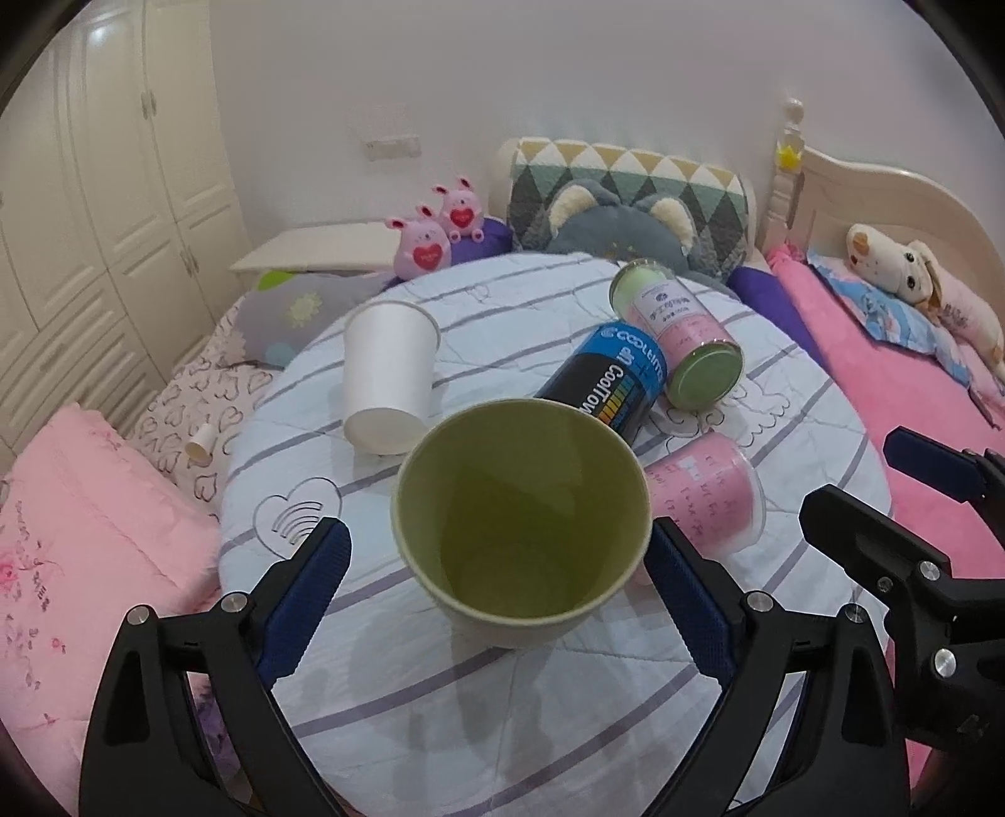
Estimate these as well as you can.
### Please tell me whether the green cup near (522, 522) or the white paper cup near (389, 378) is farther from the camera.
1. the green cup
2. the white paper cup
2.

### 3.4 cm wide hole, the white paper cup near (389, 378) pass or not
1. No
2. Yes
1.

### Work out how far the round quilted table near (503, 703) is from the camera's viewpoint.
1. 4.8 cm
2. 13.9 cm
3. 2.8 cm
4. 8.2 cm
2.

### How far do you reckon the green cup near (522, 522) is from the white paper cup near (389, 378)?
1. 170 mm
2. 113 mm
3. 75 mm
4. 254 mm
2.

